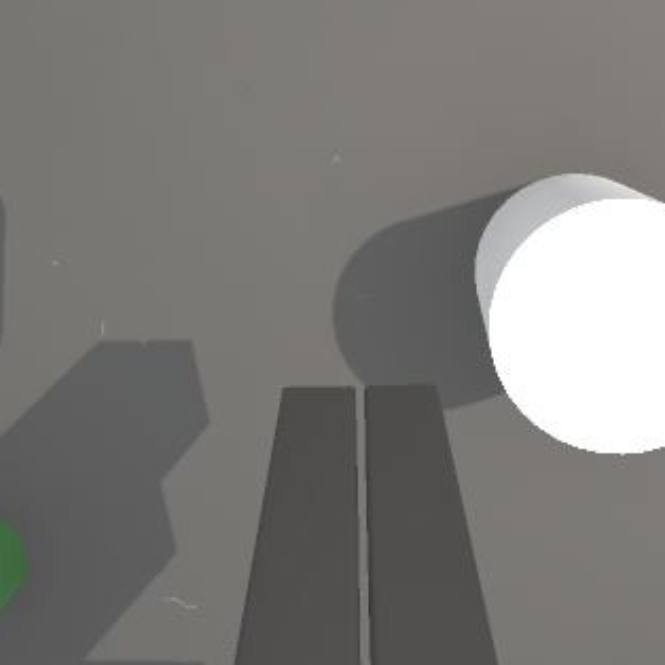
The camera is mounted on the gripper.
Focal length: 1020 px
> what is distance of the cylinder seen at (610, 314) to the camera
Approximately 5.9 in
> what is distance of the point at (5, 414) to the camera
Approximately 8.6 in
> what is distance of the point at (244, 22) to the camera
Approximately 7.7 in
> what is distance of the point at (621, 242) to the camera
Approximately 5.8 in
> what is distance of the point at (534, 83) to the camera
Approximately 7.6 in
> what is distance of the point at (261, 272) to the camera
Approximately 8.1 in
